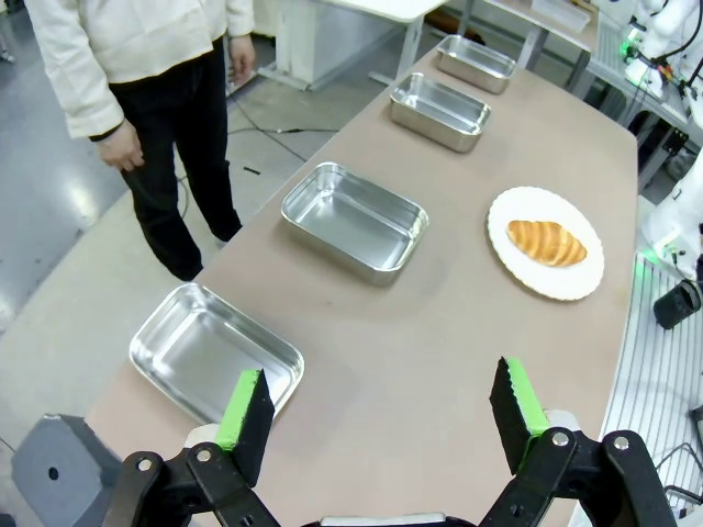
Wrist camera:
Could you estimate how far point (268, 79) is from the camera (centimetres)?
219 cm

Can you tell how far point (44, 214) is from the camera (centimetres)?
157 cm

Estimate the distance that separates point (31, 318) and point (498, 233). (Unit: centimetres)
179 cm

